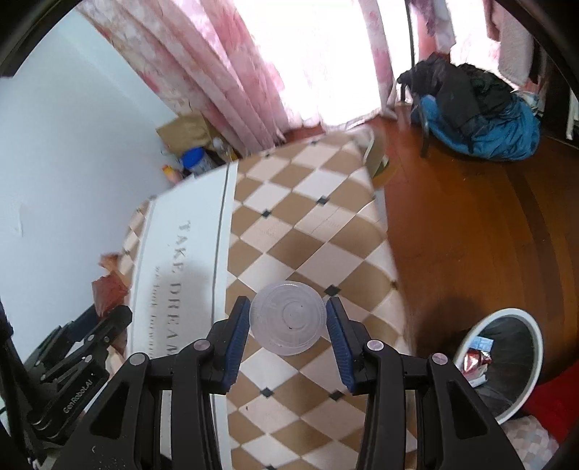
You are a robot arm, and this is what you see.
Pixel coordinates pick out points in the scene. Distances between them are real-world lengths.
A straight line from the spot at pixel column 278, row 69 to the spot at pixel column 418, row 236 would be 797mm long.
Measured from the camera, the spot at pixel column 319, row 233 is 268mm away.
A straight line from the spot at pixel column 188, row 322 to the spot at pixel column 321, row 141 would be 345mm long.
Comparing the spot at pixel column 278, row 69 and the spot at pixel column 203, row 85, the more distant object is the spot at pixel column 278, row 69.
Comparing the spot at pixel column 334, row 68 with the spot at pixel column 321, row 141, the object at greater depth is the spot at pixel column 334, row 68.
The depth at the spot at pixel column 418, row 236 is 622mm.
